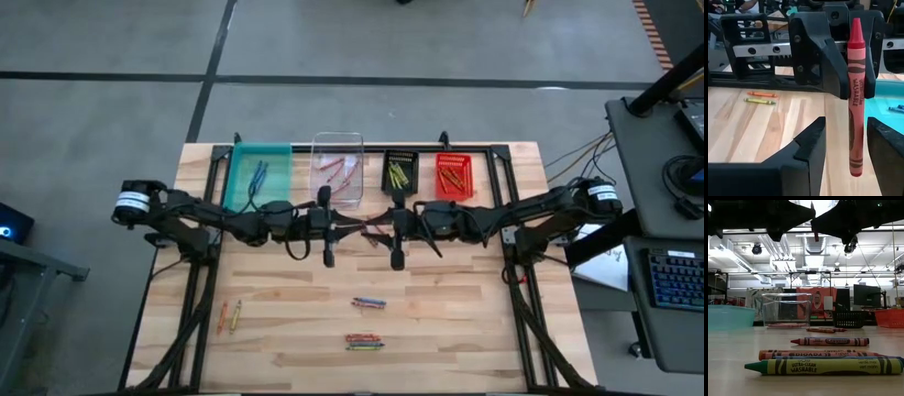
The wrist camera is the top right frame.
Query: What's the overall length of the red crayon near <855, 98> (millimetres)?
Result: about 93 mm
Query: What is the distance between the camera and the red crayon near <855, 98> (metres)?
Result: about 0.093 m
